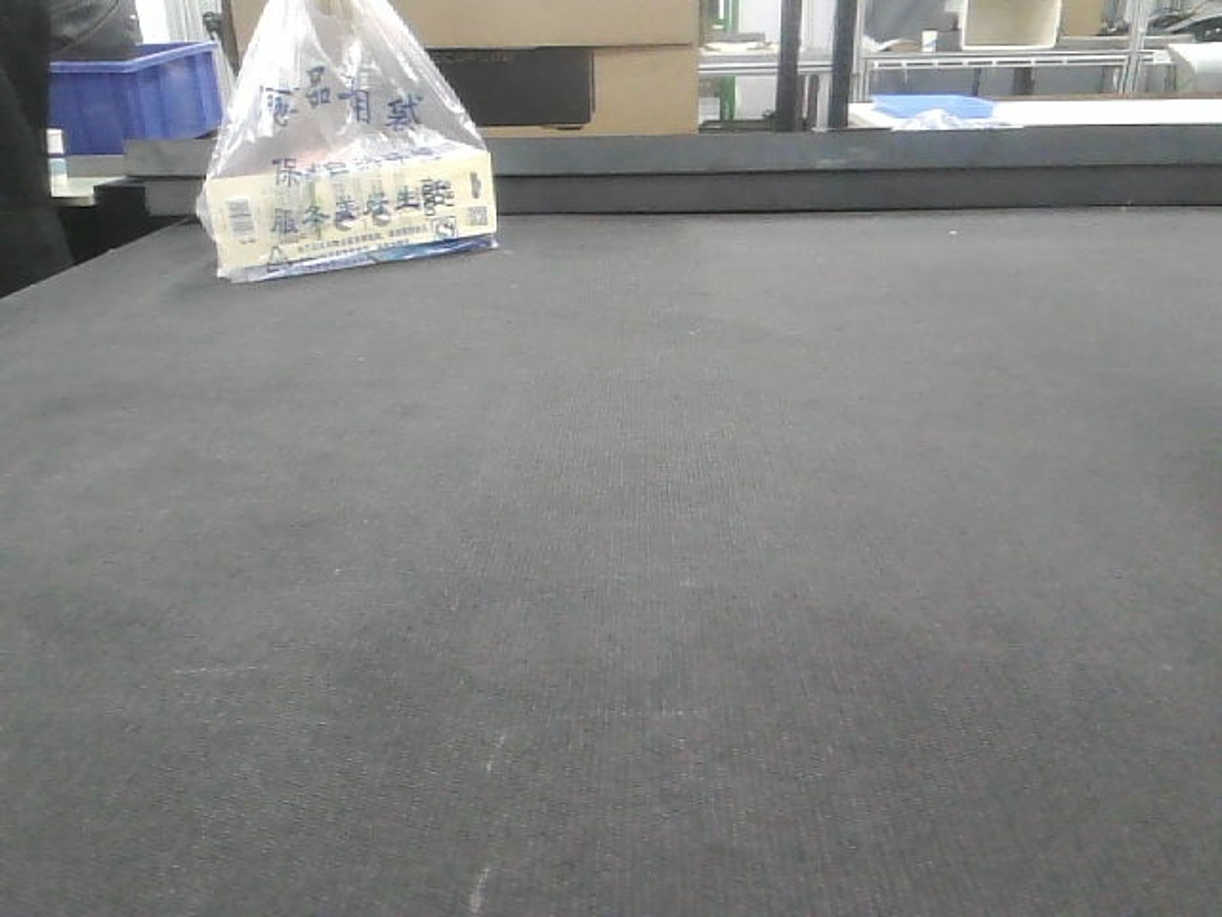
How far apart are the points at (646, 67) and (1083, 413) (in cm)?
66.2
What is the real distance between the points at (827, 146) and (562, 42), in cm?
29.3
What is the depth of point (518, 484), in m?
0.423
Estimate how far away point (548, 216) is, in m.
0.994
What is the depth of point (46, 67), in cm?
127.5
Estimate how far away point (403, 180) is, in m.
0.804
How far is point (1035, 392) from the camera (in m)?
0.519
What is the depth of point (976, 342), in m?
0.597
